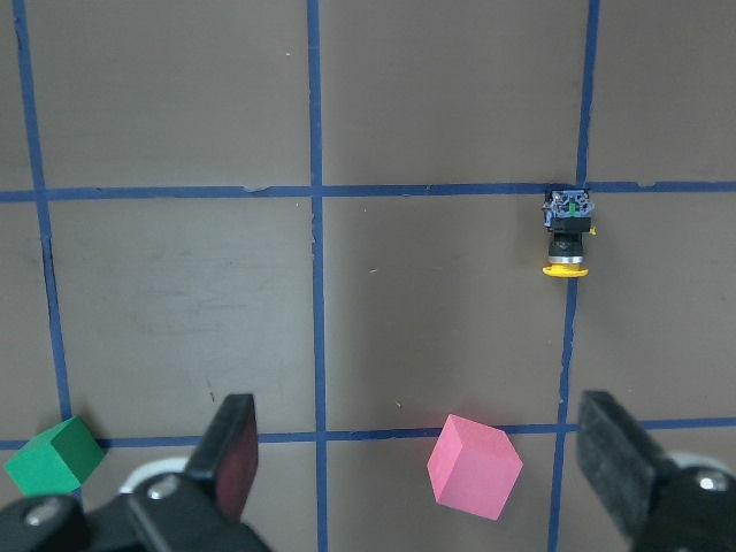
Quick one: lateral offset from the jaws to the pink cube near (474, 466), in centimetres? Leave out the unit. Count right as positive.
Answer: 6.6
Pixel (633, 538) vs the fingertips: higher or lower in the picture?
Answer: lower
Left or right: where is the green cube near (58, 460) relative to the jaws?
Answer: left
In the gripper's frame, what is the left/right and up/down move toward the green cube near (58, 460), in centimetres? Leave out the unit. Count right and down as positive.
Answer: -29.2, 18.1
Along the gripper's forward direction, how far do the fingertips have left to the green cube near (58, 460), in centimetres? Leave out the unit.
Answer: 26.4
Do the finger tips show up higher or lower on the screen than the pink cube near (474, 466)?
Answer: higher
